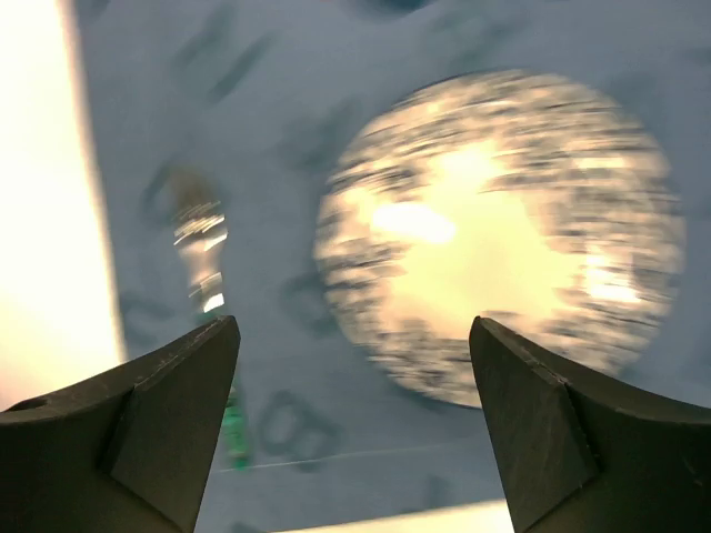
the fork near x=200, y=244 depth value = 30.9 centimetres
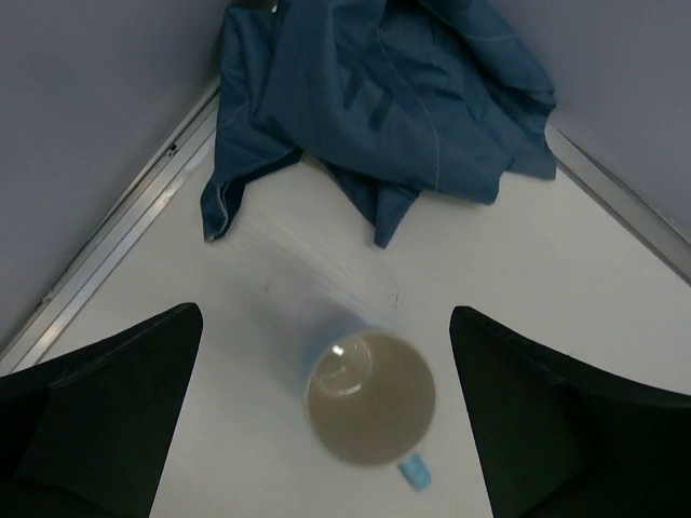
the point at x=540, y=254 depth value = 38.6 centimetres
